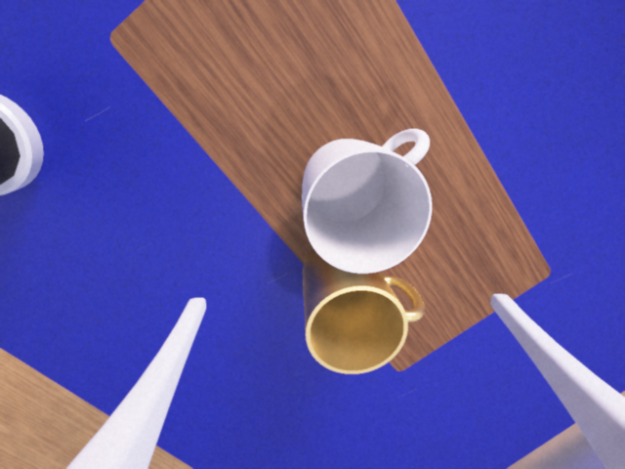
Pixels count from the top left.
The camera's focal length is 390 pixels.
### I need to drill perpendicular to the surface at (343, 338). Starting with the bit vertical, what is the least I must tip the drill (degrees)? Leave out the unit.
88

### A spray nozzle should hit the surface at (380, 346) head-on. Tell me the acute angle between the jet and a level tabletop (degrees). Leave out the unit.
1

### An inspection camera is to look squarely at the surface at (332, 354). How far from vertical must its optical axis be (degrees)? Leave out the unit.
89

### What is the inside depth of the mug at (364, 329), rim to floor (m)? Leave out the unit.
0.109

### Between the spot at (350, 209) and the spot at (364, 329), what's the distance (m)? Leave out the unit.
0.119

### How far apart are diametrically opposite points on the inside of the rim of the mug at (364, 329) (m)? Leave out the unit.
0.077

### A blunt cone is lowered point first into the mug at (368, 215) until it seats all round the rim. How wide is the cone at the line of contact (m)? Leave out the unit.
0.092

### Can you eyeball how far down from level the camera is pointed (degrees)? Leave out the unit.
69

